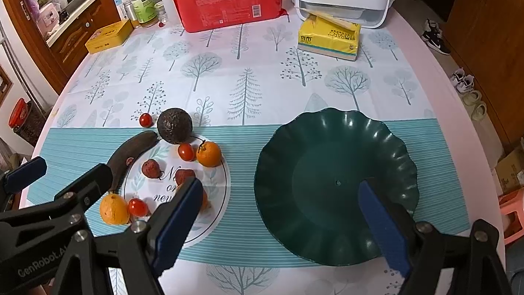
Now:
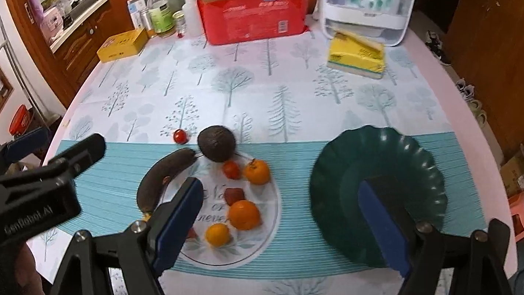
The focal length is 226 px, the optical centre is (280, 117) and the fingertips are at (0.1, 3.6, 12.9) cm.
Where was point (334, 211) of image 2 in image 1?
[284, 199]
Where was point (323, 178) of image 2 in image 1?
[273, 163]
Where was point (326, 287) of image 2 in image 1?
[270, 279]
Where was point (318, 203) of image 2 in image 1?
[265, 189]
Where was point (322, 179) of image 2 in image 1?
[271, 164]
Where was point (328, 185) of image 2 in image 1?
[279, 171]
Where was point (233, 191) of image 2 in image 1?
[184, 172]
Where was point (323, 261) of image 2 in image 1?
[268, 251]
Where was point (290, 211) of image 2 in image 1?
[238, 195]
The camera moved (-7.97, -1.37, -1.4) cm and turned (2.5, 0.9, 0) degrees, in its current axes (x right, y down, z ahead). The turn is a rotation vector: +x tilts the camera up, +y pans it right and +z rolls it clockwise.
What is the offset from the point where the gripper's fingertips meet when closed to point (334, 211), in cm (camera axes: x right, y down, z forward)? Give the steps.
In image 1: (284, 199)
Lens distortion: too large to triangulate
Depth ≈ 30.2 cm
Right of the camera ≈ 7.8 cm
Down from the camera ≈ 13.6 cm
From the fingertips = (right, down, depth) − fingertips = (7.8, 13.6, 30.2) − (0.1, 3.6, 12.9) = (7.7, 10.0, 17.3) cm
Would the fingertips close on that exact spot? no
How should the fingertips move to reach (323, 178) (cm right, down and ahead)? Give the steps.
In image 1: (273, 163)
Lens distortion: small
Without the rotation = (273, 163) rotated by (-2.5, -0.9, 0) degrees = (269, 173)
Shift in x = 269 − 323 = -54 px
Pixels from centre = 269 − 280 = -11 px
Depth = (focal length × move right − pixels from centre × move ahead) / shift = (226 × (-7.97) − (-11) × (-1.4)) / (-54) = (-1801.22 − 15.4) / (-54) = -1816.62 / (-54) = 33.6 cm
Right of the camera ≈ 6.6 cm
Down from the camera ≈ 9.4 cm
From the fingertips = (right, down, depth) − fingertips = (6.6, 9.4, 33.6) − (0.1, 3.6, 12.9) = (6.5, 5.8, 20.7) cm
Would the fingertips close on that exact spot? no
